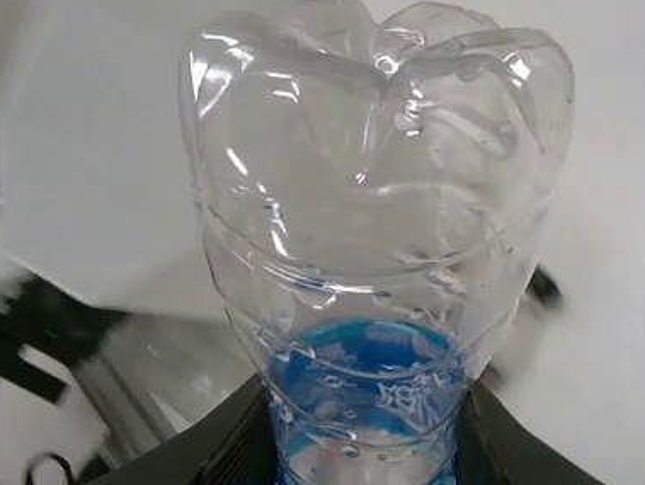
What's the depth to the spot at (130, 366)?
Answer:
about 72.2 cm
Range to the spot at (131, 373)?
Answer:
about 72.5 cm
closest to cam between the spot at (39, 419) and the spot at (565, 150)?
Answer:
the spot at (565, 150)
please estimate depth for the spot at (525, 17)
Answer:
about 56.6 cm
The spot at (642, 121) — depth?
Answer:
about 48.0 cm
